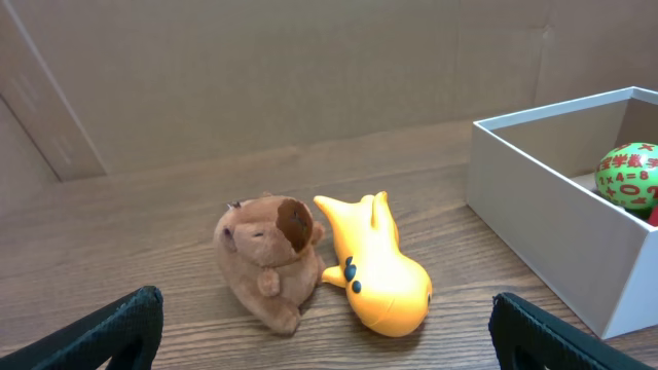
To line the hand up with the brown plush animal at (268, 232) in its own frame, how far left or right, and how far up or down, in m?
left by 0.045 m / down by 0.067 m
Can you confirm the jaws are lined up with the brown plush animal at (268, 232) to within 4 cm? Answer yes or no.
no
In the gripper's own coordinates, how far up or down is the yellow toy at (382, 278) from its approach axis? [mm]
down by 91 mm
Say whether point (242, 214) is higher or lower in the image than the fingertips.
higher
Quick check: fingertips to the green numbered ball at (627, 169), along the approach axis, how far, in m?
0.217 m
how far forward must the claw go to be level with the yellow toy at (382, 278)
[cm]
11.4 cm
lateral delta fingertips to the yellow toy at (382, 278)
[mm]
right by 38 mm
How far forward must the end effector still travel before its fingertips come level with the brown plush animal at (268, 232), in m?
0.135 m
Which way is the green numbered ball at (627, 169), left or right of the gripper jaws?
right
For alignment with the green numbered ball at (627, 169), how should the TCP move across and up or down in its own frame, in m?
right by 0.280 m / down by 0.050 m
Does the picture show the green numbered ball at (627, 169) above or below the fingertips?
above
